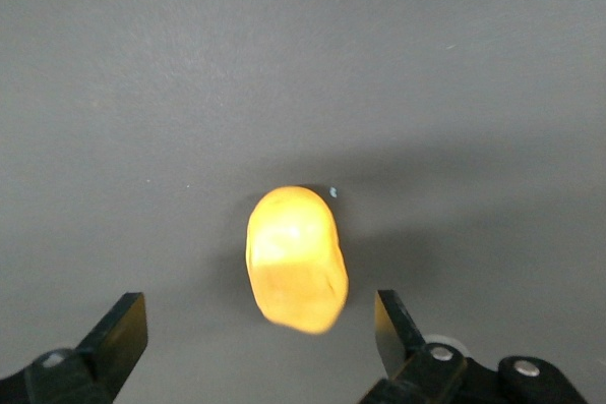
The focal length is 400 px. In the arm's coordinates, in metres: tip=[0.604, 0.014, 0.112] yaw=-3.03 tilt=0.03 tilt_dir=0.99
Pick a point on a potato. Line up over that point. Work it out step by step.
Potato: at (296, 258)
Spot straight below the gripper: (270, 267)
Offset right in the image ≈ 0.015 m
Offset up in the image ≈ 0.005 m
Image right, in the arm's axes = (cos(yaw), sin(yaw)) = (cos(-3.03), sin(-3.03)) = (-0.994, -0.111)
Image up, in the arm's axes = (-sin(yaw), cos(yaw)) = (0.111, -0.994)
Move = offset right × image right + offset up × image up = 0.015 × (-0.994, -0.111) + 0.005 × (0.111, -0.994) = (-0.014, -0.007) m
New position = tip + move = (0.604, 0.014) + (-0.014, -0.007) = (0.590, 0.007) m
Distance to move = √((-0.014)² + (-0.007)²) = 0.016 m
Lined up already (within 0.02 m)? 0.016 < 0.02, so yes
